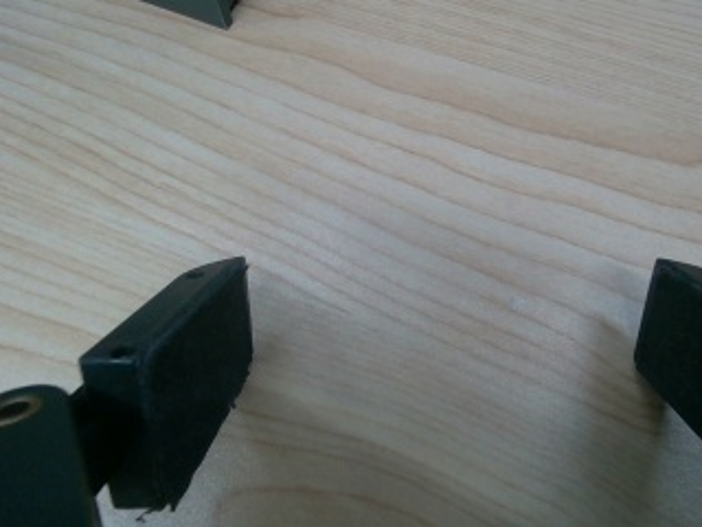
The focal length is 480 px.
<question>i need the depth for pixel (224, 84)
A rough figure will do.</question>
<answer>15 cm</answer>
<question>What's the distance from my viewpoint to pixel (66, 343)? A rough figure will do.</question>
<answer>11 cm</answer>
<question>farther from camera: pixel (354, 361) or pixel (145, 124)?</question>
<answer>Pixel (145, 124)</answer>
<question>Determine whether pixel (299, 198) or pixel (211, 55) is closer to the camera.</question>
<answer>Pixel (299, 198)</answer>
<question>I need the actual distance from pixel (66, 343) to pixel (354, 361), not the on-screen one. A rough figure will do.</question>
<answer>6 cm</answer>
